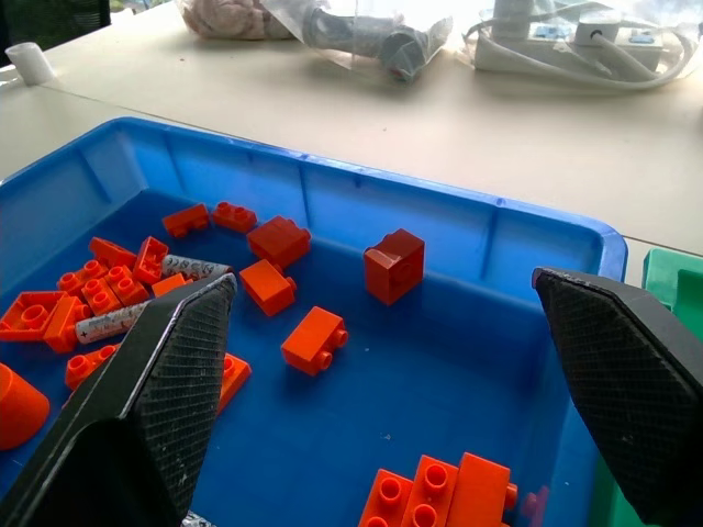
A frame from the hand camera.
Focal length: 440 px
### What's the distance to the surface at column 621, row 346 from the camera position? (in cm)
Close to 6.9 centimeters.

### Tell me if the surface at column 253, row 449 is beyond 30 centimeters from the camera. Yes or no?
no

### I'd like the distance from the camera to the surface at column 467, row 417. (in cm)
Close to 19.7 centimeters.

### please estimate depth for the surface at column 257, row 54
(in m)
Maybe 0.552 meters.

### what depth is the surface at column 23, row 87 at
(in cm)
The camera is 58.2 centimeters from the surface at column 23, row 87.

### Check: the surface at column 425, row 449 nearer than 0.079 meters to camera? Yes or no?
no

